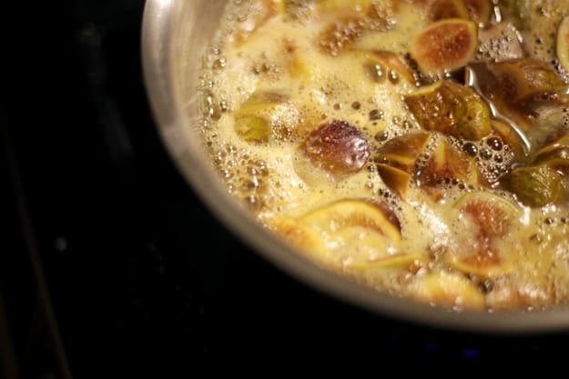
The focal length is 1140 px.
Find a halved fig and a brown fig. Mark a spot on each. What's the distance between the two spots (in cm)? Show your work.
Halved fig: pixel (355, 218), depth ~ 44.7 cm
Brown fig: pixel (451, 110), depth ~ 48.3 cm
Difference across the image ~ 6.2 cm
Depth difference = 48.3 - 44.7 = 3.6 cm
Distance = sqrt(difference across the image**2 + depth difference**2) = sqrt(6.2**2 + 3.6**2) = 7.2 cm
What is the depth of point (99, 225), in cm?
49.5
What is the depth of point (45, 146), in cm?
51.0
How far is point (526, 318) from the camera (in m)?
0.38
